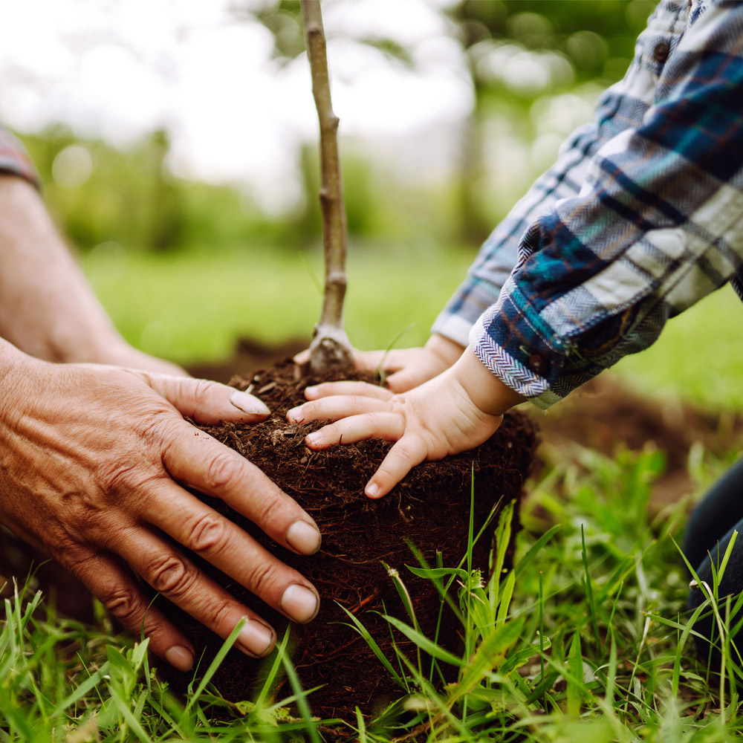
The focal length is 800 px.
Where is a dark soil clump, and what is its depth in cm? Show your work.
Pixel: (360, 544)
Edges: (247, 698), (512, 413)
Apparent size = √((512 − 247)² + (698 − 413)²) = 389 px
Real size ≈ 21.9 cm
Distance = focal length × real size ÷ apparent size = 800 × 21.9 ÷ 389 = 45.0 cm
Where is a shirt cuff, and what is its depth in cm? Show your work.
Pixel: (528, 351)
Edges: (482, 314), (574, 388)
Apparent size = √((574 − 482)² + (388 − 314)²) = 118 px
Real size ≈ 6.2 cm
Distance = focal length × real size ÷ apparent size = 800 × 6.2 ÷ 118 = 42.0 cm
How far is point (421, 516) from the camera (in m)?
0.45
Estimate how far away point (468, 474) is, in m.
0.45
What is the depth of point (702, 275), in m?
0.39
